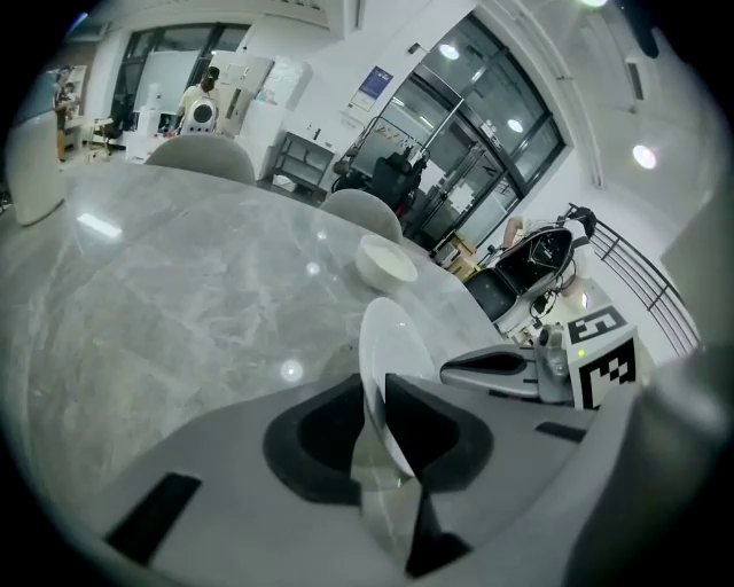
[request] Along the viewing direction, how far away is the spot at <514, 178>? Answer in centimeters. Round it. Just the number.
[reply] 277
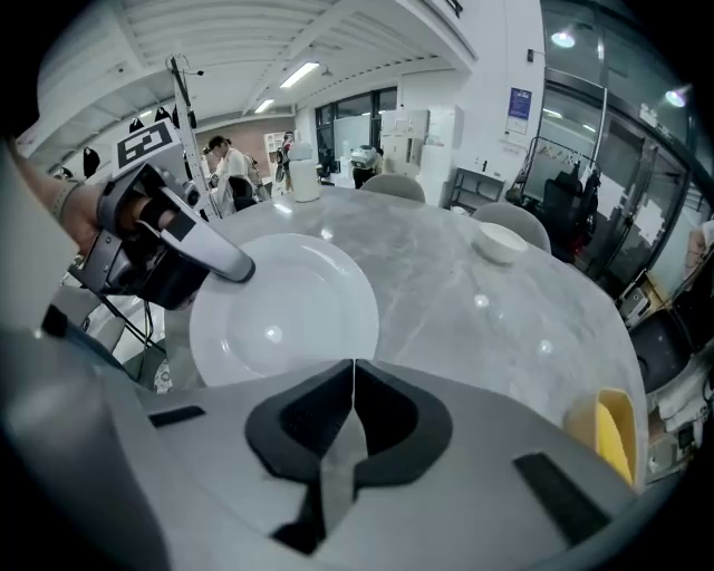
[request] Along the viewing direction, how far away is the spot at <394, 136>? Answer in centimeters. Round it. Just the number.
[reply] 241
